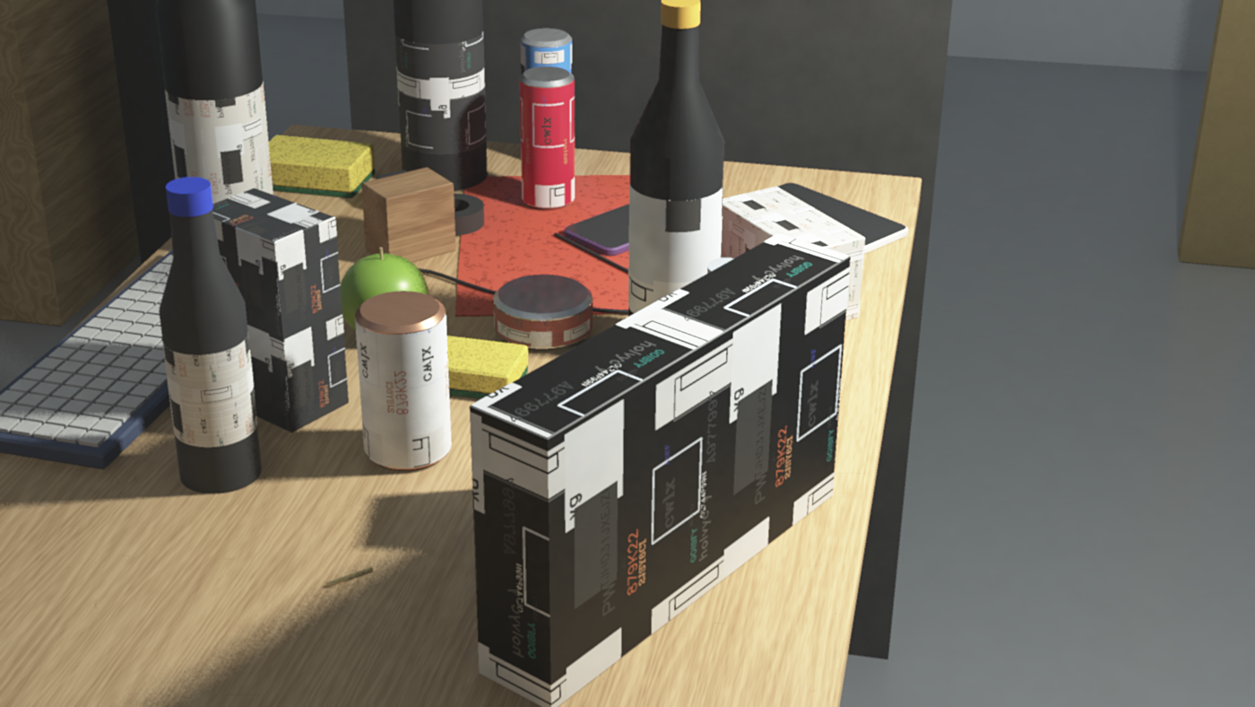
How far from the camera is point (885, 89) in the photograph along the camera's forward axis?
204.2 centimetres

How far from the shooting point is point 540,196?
175.6 centimetres

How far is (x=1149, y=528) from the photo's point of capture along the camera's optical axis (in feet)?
8.847

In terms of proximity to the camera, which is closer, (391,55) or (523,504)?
(523,504)

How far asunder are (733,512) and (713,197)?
32.7cm

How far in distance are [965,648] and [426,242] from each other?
44.47 inches

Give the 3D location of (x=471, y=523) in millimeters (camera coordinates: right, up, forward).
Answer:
(-112, -121, 1269)

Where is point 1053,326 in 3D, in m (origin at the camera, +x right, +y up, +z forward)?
(0.792, 0.051, 3.297)

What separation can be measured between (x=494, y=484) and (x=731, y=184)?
33.66 inches

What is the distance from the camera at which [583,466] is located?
3.383 feet

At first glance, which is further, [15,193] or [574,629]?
[15,193]

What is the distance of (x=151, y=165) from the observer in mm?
3234

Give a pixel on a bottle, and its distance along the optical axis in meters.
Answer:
(674, 170), 1.399 meters

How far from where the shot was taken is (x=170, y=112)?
161.5 centimetres

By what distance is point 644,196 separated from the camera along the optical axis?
1.420m

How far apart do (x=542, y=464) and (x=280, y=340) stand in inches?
16.02

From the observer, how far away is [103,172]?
3.347 m
